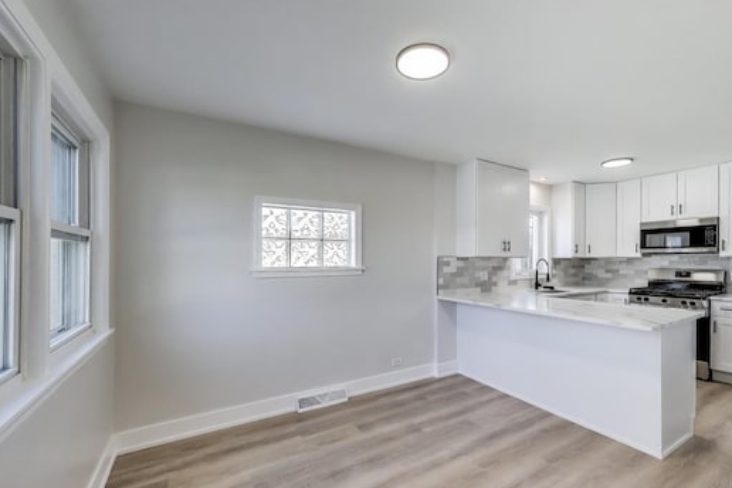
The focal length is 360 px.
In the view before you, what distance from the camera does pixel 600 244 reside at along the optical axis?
4.64 meters

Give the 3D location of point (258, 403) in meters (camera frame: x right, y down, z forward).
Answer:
(-0.84, 1.29, 2.95)

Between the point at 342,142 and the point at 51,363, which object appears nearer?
the point at 51,363

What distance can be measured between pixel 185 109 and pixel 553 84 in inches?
98.6

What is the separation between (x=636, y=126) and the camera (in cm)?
272

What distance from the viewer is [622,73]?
77.2 inches

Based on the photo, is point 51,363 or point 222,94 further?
point 222,94

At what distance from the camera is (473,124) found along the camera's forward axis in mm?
2835

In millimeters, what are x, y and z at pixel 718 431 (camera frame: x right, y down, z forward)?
(2634, 1402, 2378)

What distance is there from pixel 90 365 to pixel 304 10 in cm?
202

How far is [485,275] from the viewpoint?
427cm

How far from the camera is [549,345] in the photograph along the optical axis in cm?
290

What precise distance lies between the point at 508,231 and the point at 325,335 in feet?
7.69

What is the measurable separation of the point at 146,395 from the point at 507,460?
249 cm

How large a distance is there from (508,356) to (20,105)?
355cm

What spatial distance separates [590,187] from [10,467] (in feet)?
18.7

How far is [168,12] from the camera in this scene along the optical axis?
5.65ft

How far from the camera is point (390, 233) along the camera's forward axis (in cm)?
361

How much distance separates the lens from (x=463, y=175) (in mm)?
3965

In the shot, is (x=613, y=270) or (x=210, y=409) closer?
(x=210, y=409)

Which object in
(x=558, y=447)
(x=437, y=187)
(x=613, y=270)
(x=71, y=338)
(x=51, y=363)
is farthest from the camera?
(x=613, y=270)

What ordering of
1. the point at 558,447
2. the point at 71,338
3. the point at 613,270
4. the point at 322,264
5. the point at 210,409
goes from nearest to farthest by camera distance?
the point at 71,338 < the point at 558,447 < the point at 210,409 < the point at 322,264 < the point at 613,270

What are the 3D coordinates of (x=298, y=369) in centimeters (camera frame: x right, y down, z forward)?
(-56, 109, 313)
